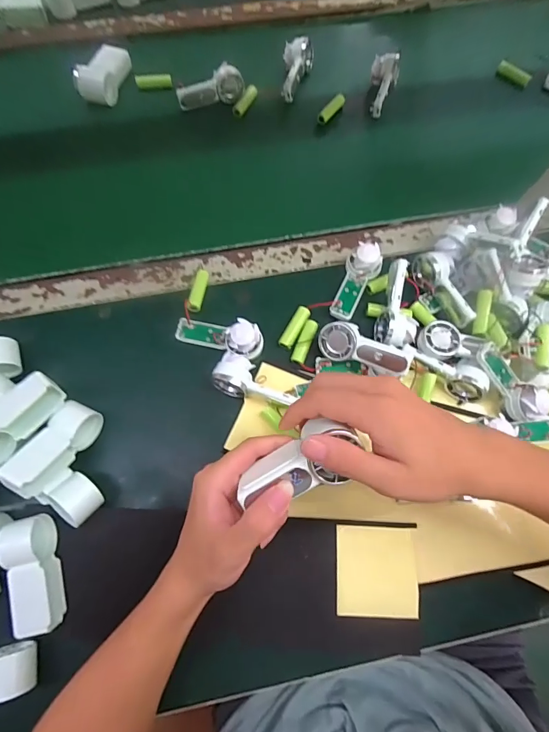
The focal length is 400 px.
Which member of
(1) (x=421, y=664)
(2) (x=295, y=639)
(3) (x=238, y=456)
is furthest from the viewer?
(1) (x=421, y=664)

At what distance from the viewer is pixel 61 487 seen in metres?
0.36

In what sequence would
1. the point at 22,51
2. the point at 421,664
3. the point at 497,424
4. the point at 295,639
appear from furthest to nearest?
the point at 22,51 → the point at 421,664 → the point at 497,424 → the point at 295,639

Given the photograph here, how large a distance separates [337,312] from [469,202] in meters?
0.26

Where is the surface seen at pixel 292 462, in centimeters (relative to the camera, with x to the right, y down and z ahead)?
(1.3, 6.8, 27.8)

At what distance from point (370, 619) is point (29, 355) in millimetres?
428

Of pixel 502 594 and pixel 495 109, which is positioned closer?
pixel 502 594

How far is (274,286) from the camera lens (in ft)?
1.52

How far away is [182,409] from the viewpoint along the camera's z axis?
1.367 feet

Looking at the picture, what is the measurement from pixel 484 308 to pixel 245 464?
0.30m

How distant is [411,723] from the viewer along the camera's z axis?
0.38 meters

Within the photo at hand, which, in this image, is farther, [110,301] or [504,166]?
[504,166]

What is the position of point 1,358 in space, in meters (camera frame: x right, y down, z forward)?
(-0.282, -0.008, 0.409)

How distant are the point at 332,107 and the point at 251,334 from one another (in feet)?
1.21

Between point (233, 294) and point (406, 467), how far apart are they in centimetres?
28.7

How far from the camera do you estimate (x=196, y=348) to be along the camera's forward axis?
0.43 meters

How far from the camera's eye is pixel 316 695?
430 mm

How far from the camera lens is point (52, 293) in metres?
0.46

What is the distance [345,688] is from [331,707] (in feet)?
0.07

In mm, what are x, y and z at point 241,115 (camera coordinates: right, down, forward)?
(-46, -350, 553)

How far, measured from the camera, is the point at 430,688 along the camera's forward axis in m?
0.42

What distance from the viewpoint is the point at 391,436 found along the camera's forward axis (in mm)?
256
